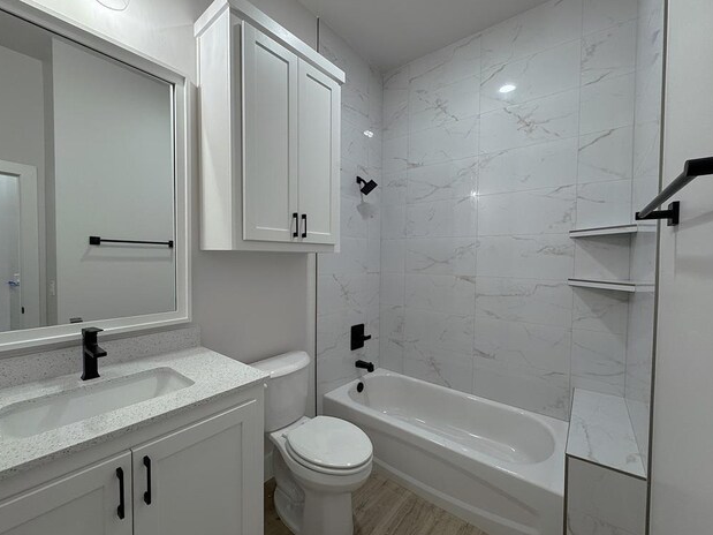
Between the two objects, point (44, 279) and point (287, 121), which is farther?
point (287, 121)

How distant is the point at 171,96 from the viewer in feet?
4.61

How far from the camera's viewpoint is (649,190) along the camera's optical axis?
1.19 meters

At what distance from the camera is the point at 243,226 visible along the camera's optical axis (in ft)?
4.41

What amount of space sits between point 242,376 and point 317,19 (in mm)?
2221

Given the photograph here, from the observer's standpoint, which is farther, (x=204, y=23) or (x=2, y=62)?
(x=204, y=23)

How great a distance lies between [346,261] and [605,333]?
5.37 ft

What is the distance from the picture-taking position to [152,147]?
4.50ft

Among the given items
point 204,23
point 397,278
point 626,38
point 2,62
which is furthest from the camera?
point 397,278

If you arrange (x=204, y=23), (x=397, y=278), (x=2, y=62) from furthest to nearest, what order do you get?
(x=397, y=278), (x=204, y=23), (x=2, y=62)

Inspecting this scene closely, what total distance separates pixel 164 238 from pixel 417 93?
208 cm

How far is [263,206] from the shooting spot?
4.61ft

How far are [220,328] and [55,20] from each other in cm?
131

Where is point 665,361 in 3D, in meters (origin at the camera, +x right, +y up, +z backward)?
(0.88, -0.27, -0.88)

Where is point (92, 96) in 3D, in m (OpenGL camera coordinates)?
(-1.02, 0.66, -1.22)

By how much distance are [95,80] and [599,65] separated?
2435 mm

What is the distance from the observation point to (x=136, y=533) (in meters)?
0.86

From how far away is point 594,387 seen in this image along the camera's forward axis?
177cm

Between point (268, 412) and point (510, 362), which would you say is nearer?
point (268, 412)

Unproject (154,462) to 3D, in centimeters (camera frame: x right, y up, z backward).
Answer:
(-56, -55, -88)

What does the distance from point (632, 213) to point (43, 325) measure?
2602 millimetres

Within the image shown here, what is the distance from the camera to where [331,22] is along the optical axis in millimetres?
2089

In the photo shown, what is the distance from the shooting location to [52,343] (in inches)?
43.7
